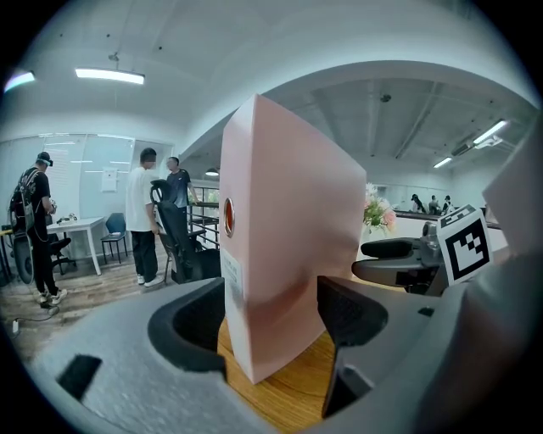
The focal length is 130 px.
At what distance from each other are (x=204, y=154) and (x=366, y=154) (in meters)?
6.780

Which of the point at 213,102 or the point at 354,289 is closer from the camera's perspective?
the point at 354,289

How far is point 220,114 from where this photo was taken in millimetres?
1509

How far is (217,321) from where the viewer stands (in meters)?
0.062

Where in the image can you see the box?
(289, 254)

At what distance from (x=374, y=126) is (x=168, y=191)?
196.79 inches

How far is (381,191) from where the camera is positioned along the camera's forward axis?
165.37 inches

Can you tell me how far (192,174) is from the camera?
15.688ft

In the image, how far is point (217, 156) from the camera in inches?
193.52

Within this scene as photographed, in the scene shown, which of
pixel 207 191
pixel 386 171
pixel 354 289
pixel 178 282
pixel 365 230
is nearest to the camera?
pixel 354 289

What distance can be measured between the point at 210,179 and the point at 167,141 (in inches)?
130.45

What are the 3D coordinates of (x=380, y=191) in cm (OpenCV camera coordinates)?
(448.9, -97.0, 422.3)

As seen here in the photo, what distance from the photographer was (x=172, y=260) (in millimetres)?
793

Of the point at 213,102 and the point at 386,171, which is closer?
the point at 213,102

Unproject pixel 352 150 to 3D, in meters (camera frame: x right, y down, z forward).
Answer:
(3.394, -2.670, 4.425)

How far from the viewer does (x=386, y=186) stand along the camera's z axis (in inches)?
158.91

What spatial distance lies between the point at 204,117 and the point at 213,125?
61.5cm

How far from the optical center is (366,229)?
349mm
